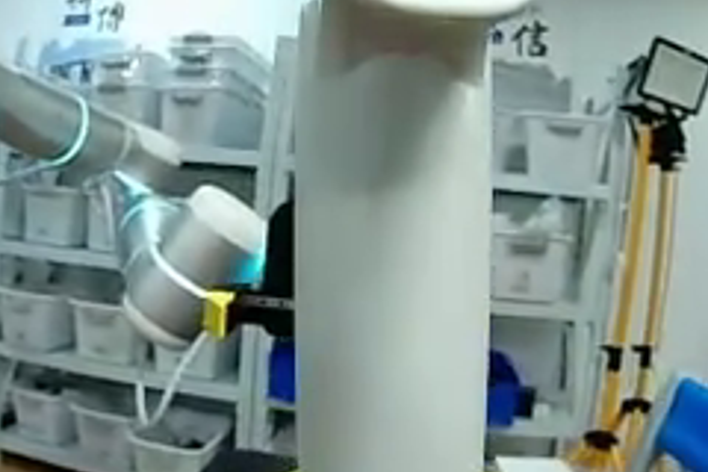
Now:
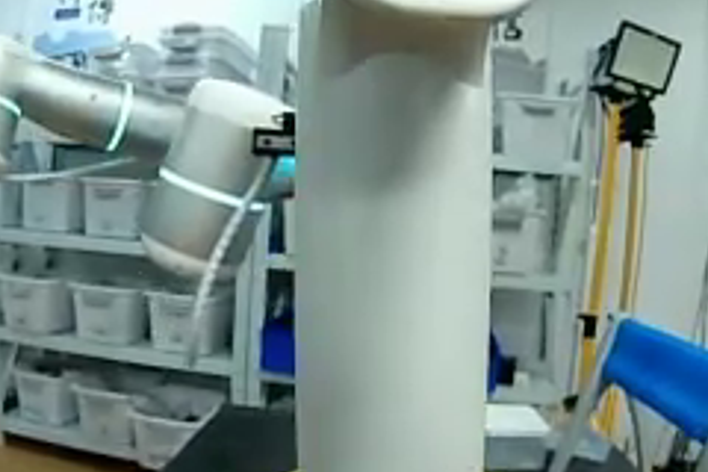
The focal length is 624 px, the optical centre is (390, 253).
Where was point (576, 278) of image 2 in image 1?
[601, 307]
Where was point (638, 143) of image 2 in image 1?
[667, 165]
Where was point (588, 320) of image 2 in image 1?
[612, 352]
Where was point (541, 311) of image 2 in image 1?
[562, 340]
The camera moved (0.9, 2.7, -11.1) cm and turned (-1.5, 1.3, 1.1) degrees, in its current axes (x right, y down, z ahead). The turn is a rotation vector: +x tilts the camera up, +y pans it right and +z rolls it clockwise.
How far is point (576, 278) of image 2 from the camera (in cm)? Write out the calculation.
In image 1: (601, 307)
Lens distortion: too large to triangulate
Estimated depth ~ 216.0 cm
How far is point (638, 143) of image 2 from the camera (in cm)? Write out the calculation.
In image 1: (667, 165)
Lens distortion: too large to triangulate
Estimated depth ~ 222.2 cm
